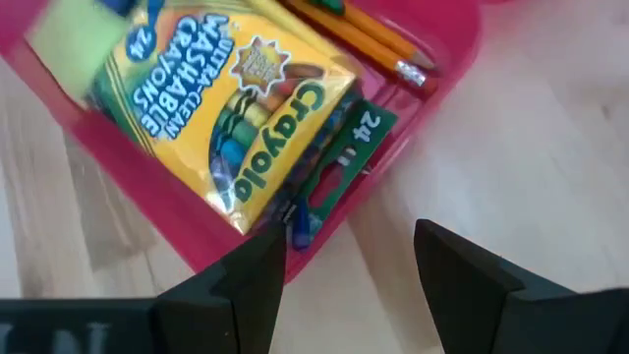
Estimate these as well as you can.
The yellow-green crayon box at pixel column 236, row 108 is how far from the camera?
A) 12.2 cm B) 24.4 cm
A
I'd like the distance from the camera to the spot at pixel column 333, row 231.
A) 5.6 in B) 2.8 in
A
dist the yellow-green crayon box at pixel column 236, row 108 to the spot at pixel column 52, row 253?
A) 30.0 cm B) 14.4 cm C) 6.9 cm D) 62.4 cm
B
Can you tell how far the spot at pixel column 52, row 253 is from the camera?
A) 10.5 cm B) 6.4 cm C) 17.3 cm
C
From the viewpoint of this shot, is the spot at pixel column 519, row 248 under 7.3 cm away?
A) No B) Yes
A
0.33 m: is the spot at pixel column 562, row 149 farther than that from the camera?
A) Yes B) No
B
